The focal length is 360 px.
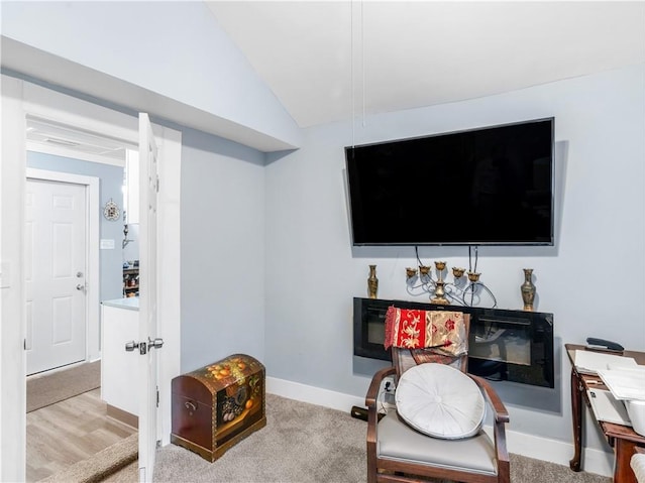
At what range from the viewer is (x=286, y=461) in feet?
7.41

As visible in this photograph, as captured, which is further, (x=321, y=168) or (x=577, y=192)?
(x=321, y=168)

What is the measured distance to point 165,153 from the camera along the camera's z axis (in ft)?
8.02

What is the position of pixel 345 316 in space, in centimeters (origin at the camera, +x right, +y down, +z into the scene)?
(19, 61, 294)

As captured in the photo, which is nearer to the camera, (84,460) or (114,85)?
(114,85)

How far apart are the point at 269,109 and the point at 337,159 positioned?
2.18 feet

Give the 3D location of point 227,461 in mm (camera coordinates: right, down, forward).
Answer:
(-596, 1380, 2251)

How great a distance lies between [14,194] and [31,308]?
8.91 feet

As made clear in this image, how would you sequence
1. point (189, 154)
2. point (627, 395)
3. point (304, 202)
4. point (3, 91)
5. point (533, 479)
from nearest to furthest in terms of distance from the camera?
point (627, 395) → point (3, 91) → point (533, 479) → point (189, 154) → point (304, 202)

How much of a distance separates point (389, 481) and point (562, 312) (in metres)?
1.45

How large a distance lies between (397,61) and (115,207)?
372 cm

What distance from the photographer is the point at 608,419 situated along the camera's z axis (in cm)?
125

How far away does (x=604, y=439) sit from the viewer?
6.85 ft

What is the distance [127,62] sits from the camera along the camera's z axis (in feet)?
5.69

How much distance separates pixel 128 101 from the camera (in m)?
2.04

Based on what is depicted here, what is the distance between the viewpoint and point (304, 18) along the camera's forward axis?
2090 mm

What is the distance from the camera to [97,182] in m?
4.19

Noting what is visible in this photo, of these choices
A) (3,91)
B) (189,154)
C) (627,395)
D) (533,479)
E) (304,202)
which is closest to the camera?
(627,395)

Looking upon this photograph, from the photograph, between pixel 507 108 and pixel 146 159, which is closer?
pixel 146 159

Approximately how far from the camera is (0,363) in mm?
1686

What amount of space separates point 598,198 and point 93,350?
196 inches

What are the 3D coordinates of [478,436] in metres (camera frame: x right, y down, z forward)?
(0.79, 0.98, 1.80)

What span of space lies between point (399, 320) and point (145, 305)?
4.87 feet
